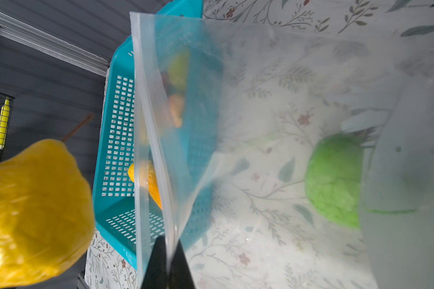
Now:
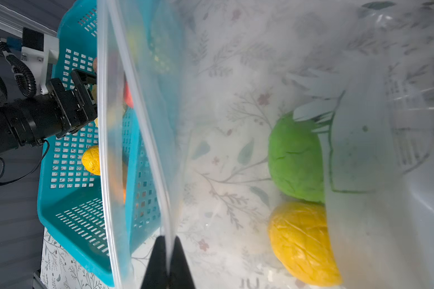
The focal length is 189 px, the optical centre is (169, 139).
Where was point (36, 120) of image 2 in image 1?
moved
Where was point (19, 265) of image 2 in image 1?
hidden
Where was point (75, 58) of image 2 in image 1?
[124, 83]
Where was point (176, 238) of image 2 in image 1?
on the gripper
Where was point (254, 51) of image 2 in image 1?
[293, 74]
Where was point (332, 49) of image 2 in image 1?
[376, 72]
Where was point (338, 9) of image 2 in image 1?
[381, 33]
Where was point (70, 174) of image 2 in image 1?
[118, 184]
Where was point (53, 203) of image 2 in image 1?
[103, 209]
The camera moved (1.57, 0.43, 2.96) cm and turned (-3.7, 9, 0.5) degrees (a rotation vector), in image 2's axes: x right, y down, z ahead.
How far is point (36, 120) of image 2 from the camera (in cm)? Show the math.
In image 1: it moved, so can't triangulate
Estimated depth ≈ 24.4 cm
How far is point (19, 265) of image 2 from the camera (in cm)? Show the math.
In image 1: hidden, so can't triangulate
Estimated depth ≈ 57.5 cm
